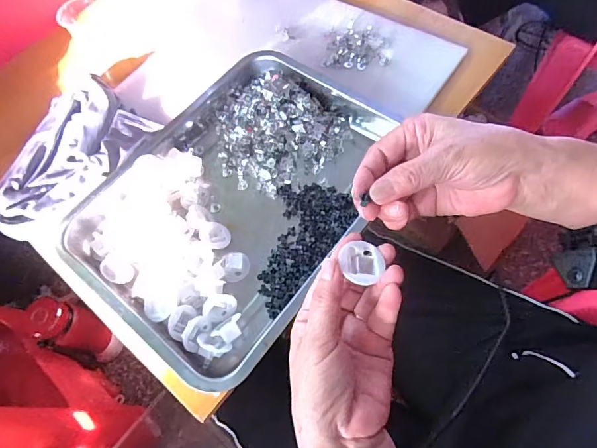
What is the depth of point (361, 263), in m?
0.289
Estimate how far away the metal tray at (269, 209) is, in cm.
47.4
